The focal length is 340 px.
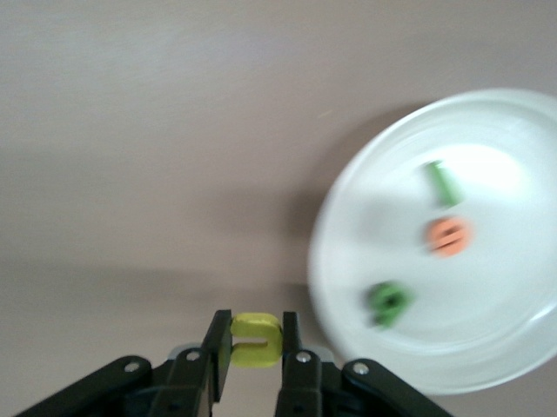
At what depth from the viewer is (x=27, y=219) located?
217 mm

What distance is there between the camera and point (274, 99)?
208 mm

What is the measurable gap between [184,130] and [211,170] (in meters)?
0.030

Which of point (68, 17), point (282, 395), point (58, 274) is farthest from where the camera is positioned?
point (58, 274)

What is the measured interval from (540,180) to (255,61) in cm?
19.8

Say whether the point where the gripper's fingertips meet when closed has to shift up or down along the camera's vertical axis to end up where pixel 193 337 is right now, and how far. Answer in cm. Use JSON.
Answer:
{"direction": "down", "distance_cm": 3.2}

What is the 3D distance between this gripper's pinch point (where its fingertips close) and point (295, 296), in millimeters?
76

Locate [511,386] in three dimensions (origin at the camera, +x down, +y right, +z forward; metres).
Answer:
(0.138, 0.180, 0.261)

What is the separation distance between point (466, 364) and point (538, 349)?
0.049 m

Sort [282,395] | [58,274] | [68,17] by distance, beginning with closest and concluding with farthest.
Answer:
[282,395] → [68,17] → [58,274]

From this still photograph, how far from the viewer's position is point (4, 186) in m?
0.212

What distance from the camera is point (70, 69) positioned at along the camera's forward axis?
19.9 cm

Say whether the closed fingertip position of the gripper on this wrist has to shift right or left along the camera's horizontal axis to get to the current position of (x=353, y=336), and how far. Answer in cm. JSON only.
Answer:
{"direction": "right", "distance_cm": 6.0}

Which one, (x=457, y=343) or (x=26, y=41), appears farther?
(x=457, y=343)

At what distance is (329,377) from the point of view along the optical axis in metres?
0.113

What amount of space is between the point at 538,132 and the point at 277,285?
192mm

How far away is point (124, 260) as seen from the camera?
0.226m

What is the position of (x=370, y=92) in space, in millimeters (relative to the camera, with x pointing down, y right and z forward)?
(-74, 56, 210)

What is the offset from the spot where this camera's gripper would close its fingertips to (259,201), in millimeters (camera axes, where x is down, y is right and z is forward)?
(-65, -3, 57)

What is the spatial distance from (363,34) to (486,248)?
165 mm

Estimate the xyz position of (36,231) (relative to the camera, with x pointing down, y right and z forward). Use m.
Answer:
(0.014, -0.160, 0.219)

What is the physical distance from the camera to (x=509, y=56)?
20.9cm

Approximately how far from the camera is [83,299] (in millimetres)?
230

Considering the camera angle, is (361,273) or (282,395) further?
(361,273)

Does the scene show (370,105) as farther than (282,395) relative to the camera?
Yes

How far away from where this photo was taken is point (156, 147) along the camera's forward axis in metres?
0.211

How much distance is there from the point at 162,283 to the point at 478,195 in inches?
8.69
